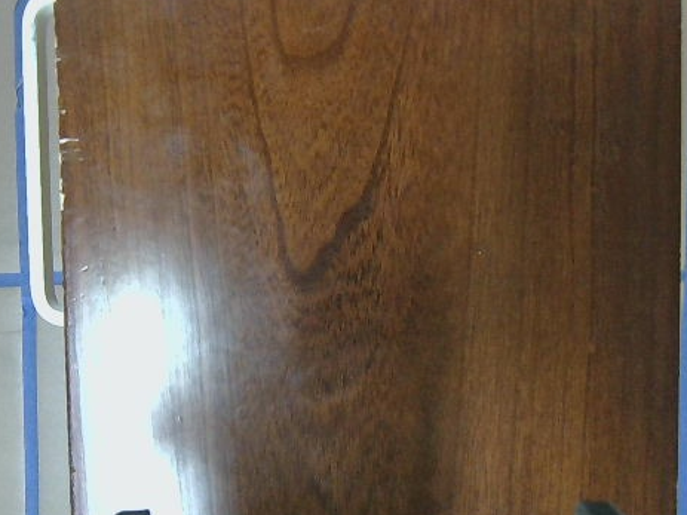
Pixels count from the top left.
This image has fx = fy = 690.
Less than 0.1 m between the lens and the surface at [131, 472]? nope
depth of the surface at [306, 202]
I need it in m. roughly 0.289 m
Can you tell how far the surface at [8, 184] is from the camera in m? roughly 0.486 m
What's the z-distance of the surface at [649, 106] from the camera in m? roughly 0.298 m
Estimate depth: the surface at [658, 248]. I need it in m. roughly 0.300 m
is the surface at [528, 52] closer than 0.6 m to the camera yep
